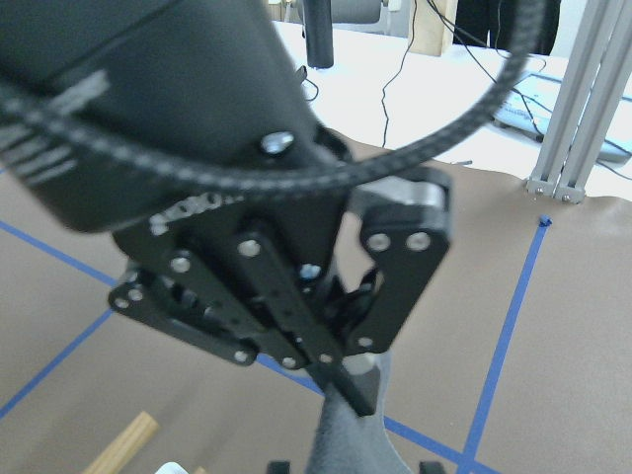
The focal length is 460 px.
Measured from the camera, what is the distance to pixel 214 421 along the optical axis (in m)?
0.422

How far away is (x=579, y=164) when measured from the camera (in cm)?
55.3

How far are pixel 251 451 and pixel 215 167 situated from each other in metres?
0.357

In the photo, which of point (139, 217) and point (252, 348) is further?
point (252, 348)

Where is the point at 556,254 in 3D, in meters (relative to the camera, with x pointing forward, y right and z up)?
(0.534, 0.280, -0.022)

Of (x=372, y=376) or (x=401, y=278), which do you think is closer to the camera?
(x=401, y=278)

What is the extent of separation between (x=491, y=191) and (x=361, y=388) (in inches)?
20.00

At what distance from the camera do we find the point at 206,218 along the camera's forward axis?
0.437 feet

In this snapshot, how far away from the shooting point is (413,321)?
0.483 metres

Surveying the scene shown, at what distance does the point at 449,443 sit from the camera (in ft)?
1.281

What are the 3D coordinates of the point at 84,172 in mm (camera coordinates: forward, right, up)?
(107, -55, 15)

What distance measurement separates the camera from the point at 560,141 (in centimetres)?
54.5

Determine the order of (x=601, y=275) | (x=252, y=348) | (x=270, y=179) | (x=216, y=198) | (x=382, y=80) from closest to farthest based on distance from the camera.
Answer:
(x=270, y=179), (x=216, y=198), (x=252, y=348), (x=601, y=275), (x=382, y=80)

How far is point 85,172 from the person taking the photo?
0.107 metres

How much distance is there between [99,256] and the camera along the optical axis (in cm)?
59.5

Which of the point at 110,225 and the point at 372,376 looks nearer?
the point at 110,225

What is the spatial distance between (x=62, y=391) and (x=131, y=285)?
0.378 meters

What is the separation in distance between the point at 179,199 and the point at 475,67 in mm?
1165

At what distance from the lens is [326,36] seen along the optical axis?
3.756 feet

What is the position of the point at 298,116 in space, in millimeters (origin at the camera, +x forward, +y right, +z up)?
(117, -5, 31)

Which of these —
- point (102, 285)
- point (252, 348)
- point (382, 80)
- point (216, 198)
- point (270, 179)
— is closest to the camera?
point (270, 179)

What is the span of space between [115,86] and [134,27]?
13 millimetres

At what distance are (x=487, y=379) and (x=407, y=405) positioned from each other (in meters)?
0.081
